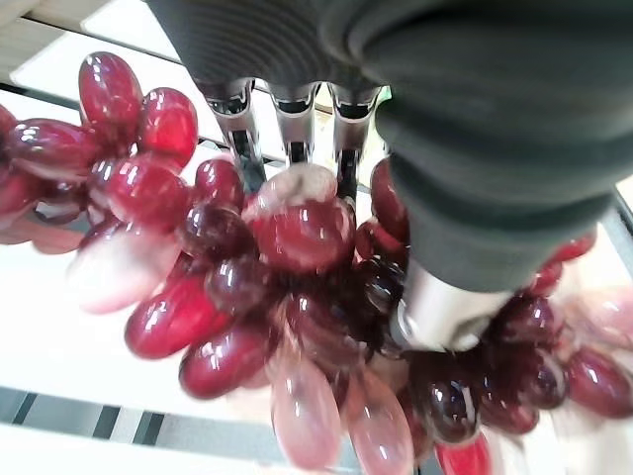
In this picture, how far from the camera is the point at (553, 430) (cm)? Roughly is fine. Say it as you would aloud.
Thirteen centimetres
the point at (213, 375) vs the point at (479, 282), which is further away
The point at (213, 375)
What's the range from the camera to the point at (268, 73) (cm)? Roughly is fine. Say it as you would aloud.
Eight centimetres
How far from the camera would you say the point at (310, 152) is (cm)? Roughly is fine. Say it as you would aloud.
Thirteen centimetres
